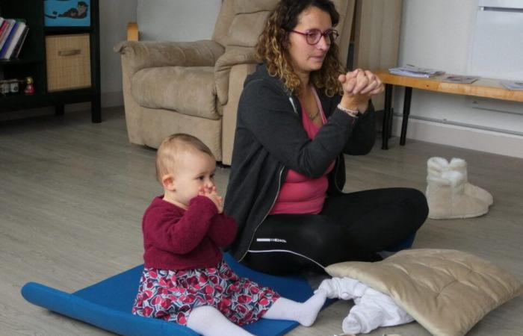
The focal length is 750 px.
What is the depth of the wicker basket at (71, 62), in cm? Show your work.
Edges: (68, 34), (68, 90)
Actual span ≈ 32.3 cm
Span in pixels = 90 − 34 = 56 px
Depth = focal length × actual span / span in pixels = 750 × 32.3 / 56 = 432.6 cm
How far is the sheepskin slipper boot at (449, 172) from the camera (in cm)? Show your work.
Edges: (426, 166), (492, 195)
Actual span ≈ 28.5 cm
Span in pixels = √((492 − 426)² + (195 − 166)²) = 72 px
Depth = focal length × actual span / span in pixels = 750 × 28.5 / 72 = 296.9 cm
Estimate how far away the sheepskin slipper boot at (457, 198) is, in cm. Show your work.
Edges: (427, 204), (489, 204)
Actual span ≈ 24.2 cm
Span in pixels = 489 − 427 = 62 px
Depth = focal length × actual span / span in pixels = 750 × 24.2 / 62 = 292.7 cm
